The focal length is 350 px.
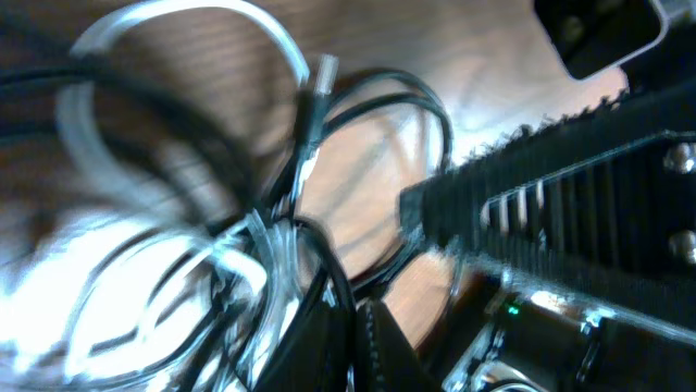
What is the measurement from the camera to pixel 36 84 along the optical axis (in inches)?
3.52

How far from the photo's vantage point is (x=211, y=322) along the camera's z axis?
0.469ft

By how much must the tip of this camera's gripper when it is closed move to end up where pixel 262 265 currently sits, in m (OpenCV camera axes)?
(-0.037, -0.004, 0.056)

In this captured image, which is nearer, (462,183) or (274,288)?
(462,183)

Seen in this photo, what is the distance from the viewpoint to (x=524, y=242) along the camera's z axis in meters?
0.085

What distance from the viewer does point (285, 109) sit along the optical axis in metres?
0.143

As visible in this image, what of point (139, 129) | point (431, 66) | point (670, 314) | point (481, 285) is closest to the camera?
point (670, 314)

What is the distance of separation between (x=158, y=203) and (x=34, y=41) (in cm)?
5.3

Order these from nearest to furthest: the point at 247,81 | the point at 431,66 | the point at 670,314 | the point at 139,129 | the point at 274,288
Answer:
the point at 670,314, the point at 139,129, the point at 247,81, the point at 274,288, the point at 431,66

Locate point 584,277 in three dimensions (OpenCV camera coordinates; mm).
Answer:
(55, 19, 82)

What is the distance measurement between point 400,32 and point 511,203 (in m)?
0.125

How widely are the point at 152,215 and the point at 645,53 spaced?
174mm

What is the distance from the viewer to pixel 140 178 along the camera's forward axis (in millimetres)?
112

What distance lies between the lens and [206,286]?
138mm

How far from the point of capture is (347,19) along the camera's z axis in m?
0.153

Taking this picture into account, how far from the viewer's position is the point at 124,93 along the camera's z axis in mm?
103

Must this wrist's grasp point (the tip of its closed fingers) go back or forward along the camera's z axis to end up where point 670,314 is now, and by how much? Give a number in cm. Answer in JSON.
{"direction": "back", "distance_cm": 1.7}

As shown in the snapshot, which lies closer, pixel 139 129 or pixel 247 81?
pixel 139 129

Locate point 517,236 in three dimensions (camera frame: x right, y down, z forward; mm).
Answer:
(41, 10, 86)

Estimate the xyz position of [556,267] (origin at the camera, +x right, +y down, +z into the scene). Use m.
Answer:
(0.049, 0.017, 0.083)

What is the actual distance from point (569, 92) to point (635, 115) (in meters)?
0.376

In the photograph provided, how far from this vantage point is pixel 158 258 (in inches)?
4.82

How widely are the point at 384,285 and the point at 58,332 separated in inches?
6.49

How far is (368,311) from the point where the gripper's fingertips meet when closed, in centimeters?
1.4

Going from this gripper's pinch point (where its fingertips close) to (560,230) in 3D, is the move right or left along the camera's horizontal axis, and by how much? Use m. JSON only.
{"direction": "right", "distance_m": 0.054}

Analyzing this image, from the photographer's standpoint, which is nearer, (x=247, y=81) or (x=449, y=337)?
(x=247, y=81)
